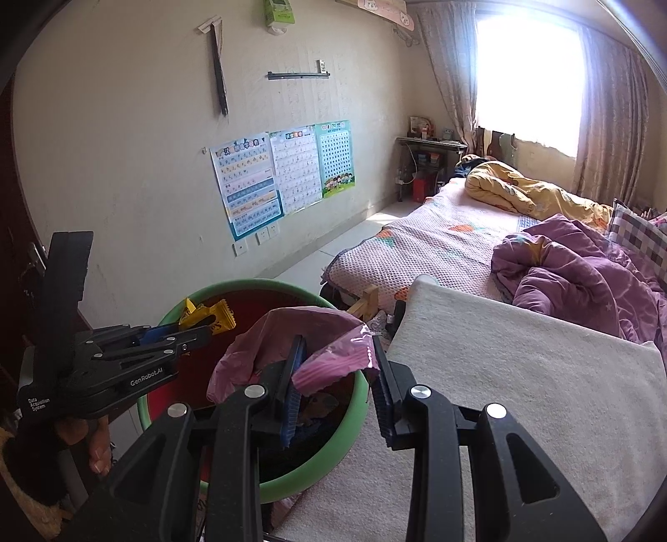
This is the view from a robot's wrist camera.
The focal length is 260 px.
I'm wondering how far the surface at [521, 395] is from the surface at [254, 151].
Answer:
It comes to 5.1 feet.
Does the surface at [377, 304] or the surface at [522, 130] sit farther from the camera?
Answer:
My answer is the surface at [522, 130].
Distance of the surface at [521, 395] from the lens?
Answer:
Close to 0.7 feet.
